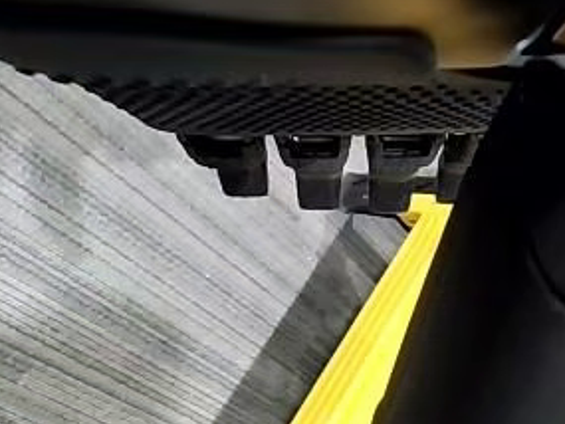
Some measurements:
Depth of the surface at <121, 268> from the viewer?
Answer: I'd estimate 61.7 centimeters.
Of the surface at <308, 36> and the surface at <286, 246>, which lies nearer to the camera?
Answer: Should be the surface at <308, 36>.
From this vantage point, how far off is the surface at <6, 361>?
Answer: The depth is 57.6 centimeters.
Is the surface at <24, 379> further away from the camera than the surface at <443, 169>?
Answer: yes
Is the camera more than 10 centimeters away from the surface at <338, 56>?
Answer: no
